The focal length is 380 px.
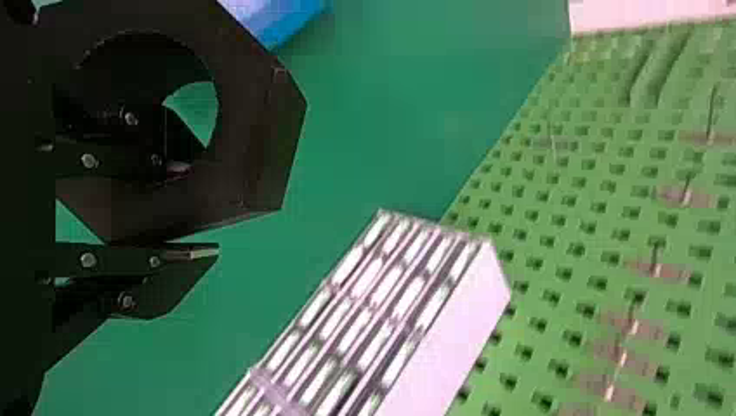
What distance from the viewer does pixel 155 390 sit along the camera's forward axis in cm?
47.7

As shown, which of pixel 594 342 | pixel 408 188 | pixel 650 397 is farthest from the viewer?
pixel 408 188

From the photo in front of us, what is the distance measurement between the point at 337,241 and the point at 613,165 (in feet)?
1.762

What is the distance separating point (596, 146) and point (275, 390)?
0.740 meters

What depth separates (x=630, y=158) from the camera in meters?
0.695

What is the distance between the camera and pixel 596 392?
476 millimetres

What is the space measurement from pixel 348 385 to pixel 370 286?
0.472 feet

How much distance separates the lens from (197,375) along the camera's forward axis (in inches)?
20.01

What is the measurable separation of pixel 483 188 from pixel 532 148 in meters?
0.146

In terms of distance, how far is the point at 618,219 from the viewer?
62.4 cm

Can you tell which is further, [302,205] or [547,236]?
[547,236]

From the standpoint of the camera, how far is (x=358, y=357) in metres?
0.488

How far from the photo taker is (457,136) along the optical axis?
0.784 meters

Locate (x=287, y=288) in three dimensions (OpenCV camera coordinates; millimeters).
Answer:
(-126, 118, 574)

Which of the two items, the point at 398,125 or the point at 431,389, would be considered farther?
the point at 398,125

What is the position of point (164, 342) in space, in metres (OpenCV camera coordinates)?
(-0.262, 0.167, 0.473)

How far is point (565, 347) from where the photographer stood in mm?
528
